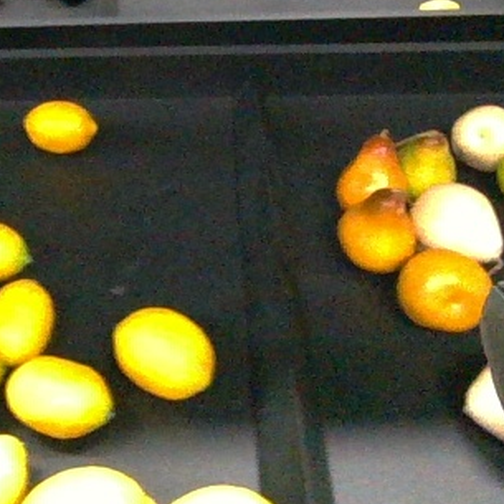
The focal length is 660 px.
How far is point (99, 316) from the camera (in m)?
0.610
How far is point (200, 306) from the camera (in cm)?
61.4
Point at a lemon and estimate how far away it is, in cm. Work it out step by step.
Pixel: (164, 352)
Edge pixels: (114, 354), (215, 354)
Span in the image = 215 - 114 = 101 px
True span ~ 8.0 cm
Depth = focal length * true span / span in the image = 660 * 8.0 / 101 = 52.3 cm
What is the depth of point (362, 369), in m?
0.553
